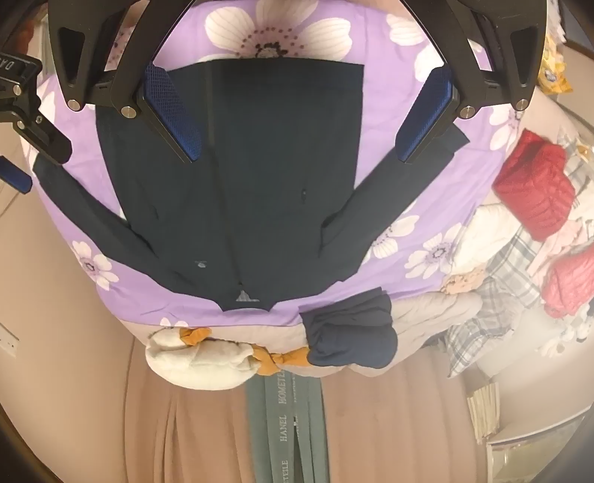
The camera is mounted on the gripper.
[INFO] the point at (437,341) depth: 1.107 metres
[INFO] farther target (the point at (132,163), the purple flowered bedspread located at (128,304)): The purple flowered bedspread located at (128,304)
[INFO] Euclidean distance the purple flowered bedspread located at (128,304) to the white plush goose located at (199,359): 0.322 metres
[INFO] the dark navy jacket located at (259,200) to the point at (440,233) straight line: 0.481 metres
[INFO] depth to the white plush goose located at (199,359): 0.698 metres
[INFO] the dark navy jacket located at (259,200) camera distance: 0.423 metres
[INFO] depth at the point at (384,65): 0.257 metres
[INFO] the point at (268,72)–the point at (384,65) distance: 0.178 metres
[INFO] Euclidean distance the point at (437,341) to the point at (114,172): 1.605 metres
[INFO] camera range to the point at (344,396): 1.112 metres
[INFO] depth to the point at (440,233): 0.545 metres
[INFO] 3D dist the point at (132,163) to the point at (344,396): 1.431 metres
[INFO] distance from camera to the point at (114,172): 0.326 metres
